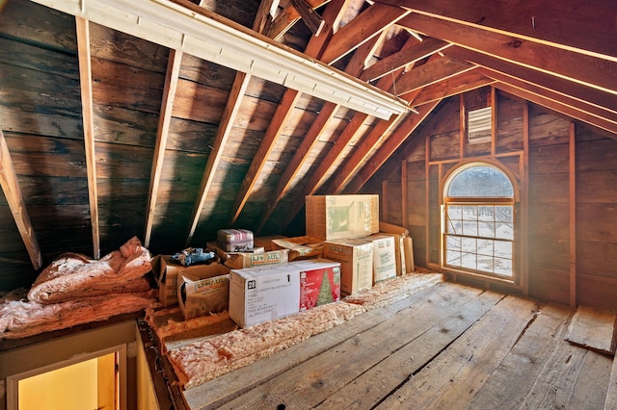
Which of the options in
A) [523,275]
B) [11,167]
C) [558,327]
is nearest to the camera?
[11,167]

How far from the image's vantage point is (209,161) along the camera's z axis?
2355 millimetres

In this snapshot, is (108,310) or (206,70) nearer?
(206,70)

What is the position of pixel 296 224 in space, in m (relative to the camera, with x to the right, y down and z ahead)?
(-0.20, 0.33, 4.34)

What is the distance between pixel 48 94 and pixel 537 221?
4266mm

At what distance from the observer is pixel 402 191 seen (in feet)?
12.2

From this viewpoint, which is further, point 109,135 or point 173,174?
point 173,174

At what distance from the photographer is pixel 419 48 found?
1.83 m

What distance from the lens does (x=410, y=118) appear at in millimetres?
3082

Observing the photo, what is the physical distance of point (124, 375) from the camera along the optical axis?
7.87 feet

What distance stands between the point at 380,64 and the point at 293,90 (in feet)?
2.38

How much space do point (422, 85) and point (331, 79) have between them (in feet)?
3.24

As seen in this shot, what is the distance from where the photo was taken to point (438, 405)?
1364 mm

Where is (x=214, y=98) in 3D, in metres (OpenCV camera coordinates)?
(-0.72, -0.81, 1.97)

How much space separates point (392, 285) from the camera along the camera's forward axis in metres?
2.98

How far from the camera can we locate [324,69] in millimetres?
1697

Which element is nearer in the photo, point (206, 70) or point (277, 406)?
point (277, 406)

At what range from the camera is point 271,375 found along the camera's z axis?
1.56 meters

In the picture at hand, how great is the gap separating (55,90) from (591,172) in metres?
4.33

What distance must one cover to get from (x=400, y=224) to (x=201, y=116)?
2995 mm

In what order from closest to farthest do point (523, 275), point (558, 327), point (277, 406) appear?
point (277, 406), point (558, 327), point (523, 275)

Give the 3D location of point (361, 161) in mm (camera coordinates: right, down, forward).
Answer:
(656, -548, 3217)

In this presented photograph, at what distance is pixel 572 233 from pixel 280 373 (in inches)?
118
